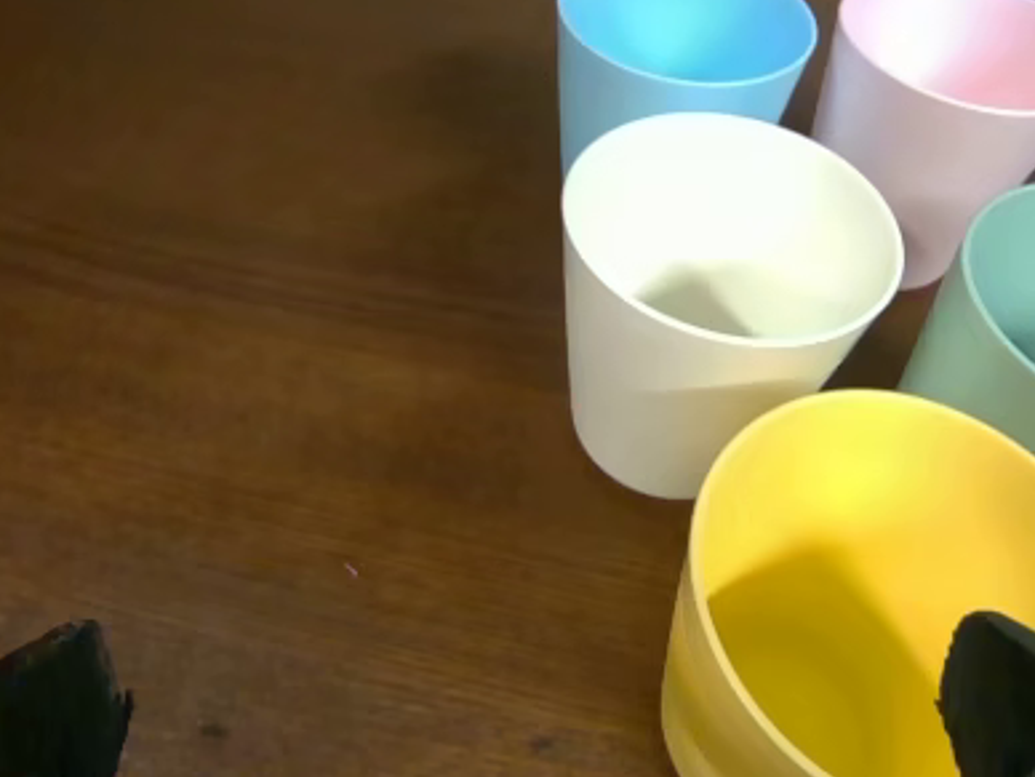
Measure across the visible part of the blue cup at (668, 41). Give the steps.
Actual span: about 7.7 cm
Edge pixels: (562, 66), (809, 9)
Apparent span = sqrt((809 - 562)^2 + (66 - 9)^2) = 253 px
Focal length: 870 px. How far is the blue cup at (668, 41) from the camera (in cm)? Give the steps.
Distance = focal length * actual span / apparent span = 870 * 7.7 / 253 = 26.5 cm
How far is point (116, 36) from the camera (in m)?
0.377
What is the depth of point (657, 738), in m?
0.206
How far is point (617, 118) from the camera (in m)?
0.243
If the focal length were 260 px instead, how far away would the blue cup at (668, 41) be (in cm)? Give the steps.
Distance = focal length * actual span / apparent span = 260 * 7.7 / 253 = 7.9 cm
